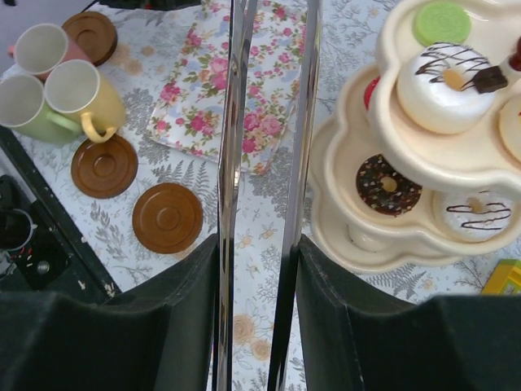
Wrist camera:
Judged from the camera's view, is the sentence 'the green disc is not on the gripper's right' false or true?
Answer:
False.
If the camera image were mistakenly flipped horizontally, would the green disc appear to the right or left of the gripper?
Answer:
Left.
